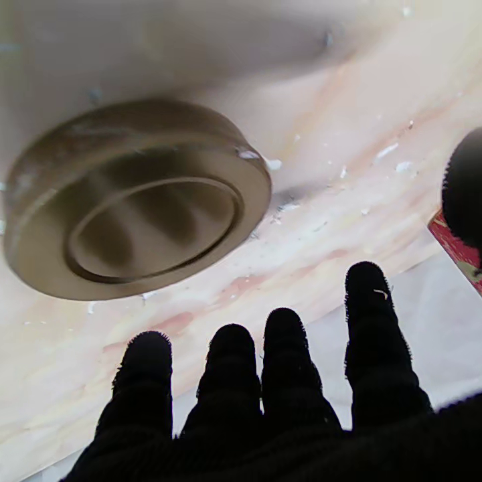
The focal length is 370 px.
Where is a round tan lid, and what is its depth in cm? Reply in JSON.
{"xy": [136, 201], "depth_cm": 11.3}
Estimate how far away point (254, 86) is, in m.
0.13
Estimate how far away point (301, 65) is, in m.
0.13
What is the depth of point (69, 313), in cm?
18.2
